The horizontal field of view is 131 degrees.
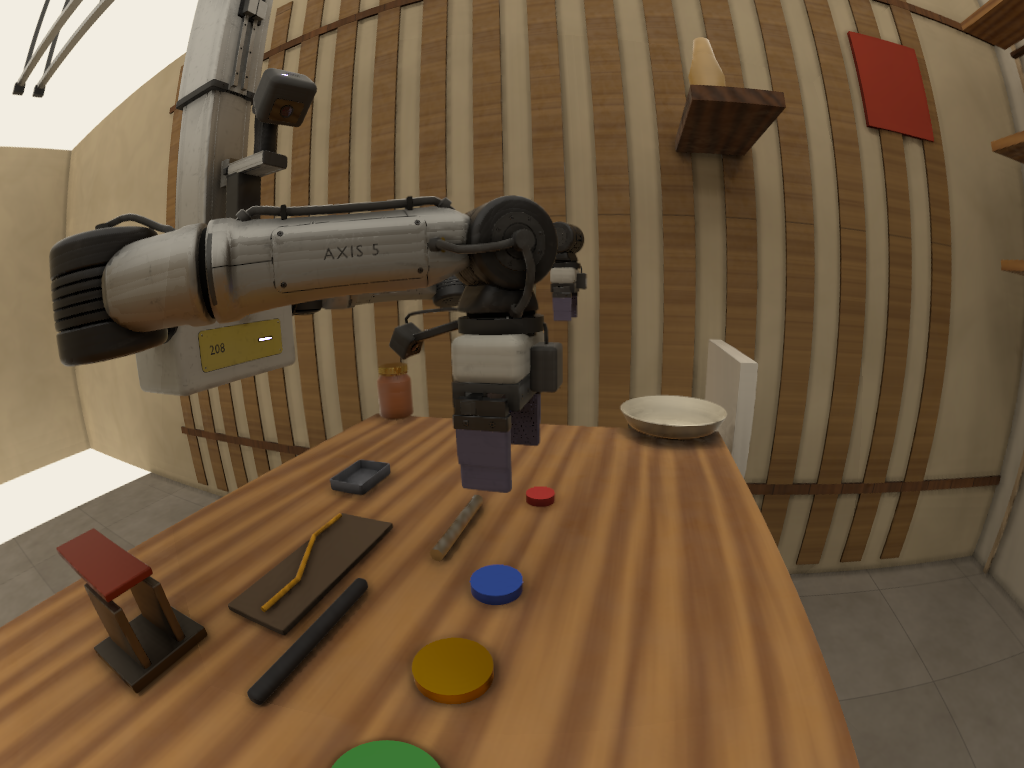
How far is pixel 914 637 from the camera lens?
861 millimetres

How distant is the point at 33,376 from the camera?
206.4 centimetres

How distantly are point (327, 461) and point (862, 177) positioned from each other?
1.698 meters

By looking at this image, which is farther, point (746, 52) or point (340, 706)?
point (746, 52)

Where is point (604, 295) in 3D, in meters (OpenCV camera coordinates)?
(0.285, -0.273, 1.337)

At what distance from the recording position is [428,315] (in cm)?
150.3

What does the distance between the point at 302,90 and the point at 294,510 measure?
65.2 centimetres

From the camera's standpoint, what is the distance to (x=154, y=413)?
7.013 feet

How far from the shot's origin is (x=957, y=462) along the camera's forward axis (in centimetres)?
108.6

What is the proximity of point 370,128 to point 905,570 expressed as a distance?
2.720m

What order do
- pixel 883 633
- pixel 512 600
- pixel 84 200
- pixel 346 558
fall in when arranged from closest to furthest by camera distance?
pixel 512 600 → pixel 346 558 → pixel 883 633 → pixel 84 200

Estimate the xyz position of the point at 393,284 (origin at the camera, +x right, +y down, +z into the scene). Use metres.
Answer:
(-0.083, -0.070, 0.301)

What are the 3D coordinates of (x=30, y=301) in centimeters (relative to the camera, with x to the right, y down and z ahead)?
(-379.1, -65.0, 198.4)

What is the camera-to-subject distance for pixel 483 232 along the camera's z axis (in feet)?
0.990

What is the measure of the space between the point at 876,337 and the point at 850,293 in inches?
7.23

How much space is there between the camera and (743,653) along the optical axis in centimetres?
29.2

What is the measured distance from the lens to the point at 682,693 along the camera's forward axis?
0.264m

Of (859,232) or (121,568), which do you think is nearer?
(121,568)

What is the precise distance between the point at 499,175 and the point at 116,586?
141.2 cm

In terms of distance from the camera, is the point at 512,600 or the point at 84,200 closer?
the point at 512,600

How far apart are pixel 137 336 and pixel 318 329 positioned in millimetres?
1507

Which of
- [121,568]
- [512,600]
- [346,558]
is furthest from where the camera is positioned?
[346,558]

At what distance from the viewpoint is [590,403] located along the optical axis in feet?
4.702
